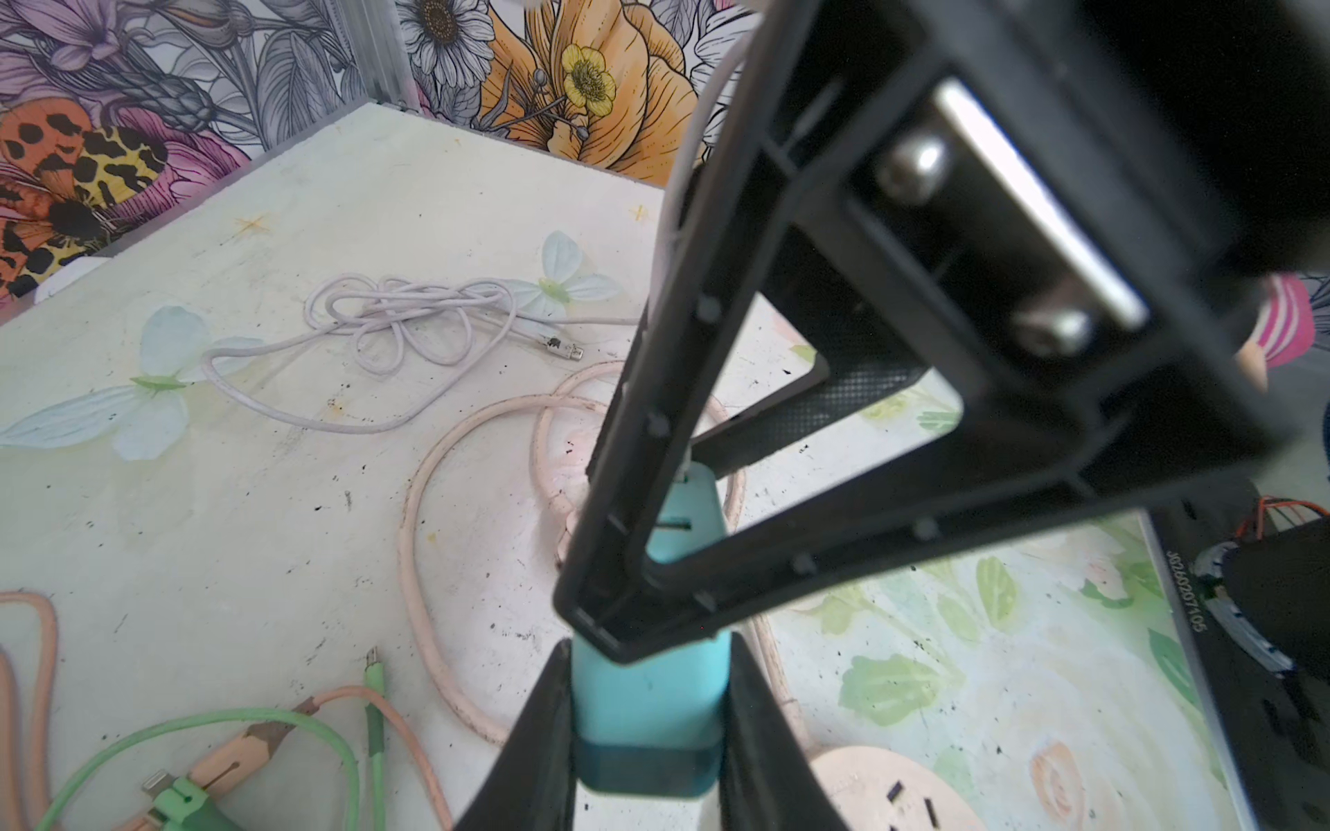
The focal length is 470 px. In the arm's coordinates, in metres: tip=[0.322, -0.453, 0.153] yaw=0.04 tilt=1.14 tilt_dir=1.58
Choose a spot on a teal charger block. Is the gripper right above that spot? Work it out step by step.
Teal charger block: pixel (648, 748)
Spot straight below the gripper: (619, 740)
Gap right in the image ≈ -0.001 m
Gap up in the image ≈ -0.013 m
Image right, in the arm's axes = (cos(yaw), sin(yaw)) = (cos(0.04), sin(0.04)) = (0.999, 0.040)
Image up, in the arm's axes = (-sin(yaw), cos(yaw)) = (-0.040, 0.999)
Move = gap right × image right + gap up × image up = -0.001 × (0.999, 0.040) + (-0.013) × (-0.040, 0.999) = (0.000, -0.013) m
Goal = tip + move = (0.322, -0.453) + (0.000, -0.013) = (0.322, -0.466) m
Distance to move = √(0.000² + (-0.013)²) = 0.013 m
Lined up (within 0.02 m)? 0.013 < 0.02, so yes
